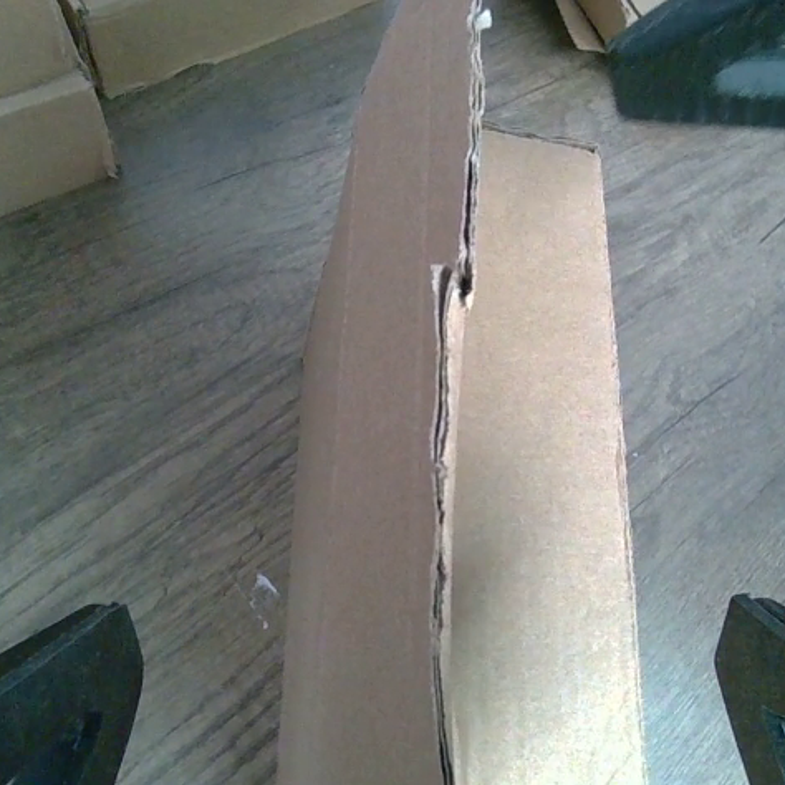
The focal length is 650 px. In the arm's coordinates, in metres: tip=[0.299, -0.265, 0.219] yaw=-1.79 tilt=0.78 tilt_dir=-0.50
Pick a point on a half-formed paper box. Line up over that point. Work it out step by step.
Half-formed paper box: pixel (497, 663)
Where the gripper would land: (305, 621)
Error right in the picture ≈ 0.021 m
Error up in the picture ≈ -0.006 m
Picture right, in the arm's axes = (cos(yaw), sin(yaw)) = (cos(-1.79), sin(-1.79)) = (-0.217, -0.976)
Picture up, in the arm's axes = (-sin(yaw), cos(yaw)) = (0.976, -0.217)
Move = error right × picture right + error up × picture up = 0.021 × (-0.217, -0.976) + (-0.006) × (0.976, -0.217) = (-0.010, -0.019) m
New position = tip + move = (0.299, -0.265) + (-0.010, -0.019) = (0.289, -0.284) m
Length of the move = √((-0.010)² + (-0.019)²) = 0.021 m
Lined up before moving (within 0.02 m)? 0.021 ≥ 0.02, so no
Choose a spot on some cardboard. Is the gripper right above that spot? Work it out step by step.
Cardboard: pixel (138, 42)
Where the gripper would land: (305, 621)
Error right in the picture ≈ -0.096 m
Error up in the picture ≈ 0.266 m
Picture right, in the arm's axes = (cos(yaw), sin(yaw)) = (cos(-1.79), sin(-1.79)) = (-0.217, -0.976)
Picture up, in the arm's axes = (-sin(yaw), cos(yaw)) = (0.976, -0.217)
Move = error right × picture right + error up × picture up = -0.096 × (-0.217, -0.976) + 0.266 × (0.976, -0.217) = (0.280, 0.036) m
New position = tip + move = (0.299, -0.265) + (0.280, 0.036) = (0.579, -0.229) m
Length of the move = √(0.280² + 0.036²) = 0.282 m
Lined up (within 0.02 m)? 0.282 ≥ 0.02, so no
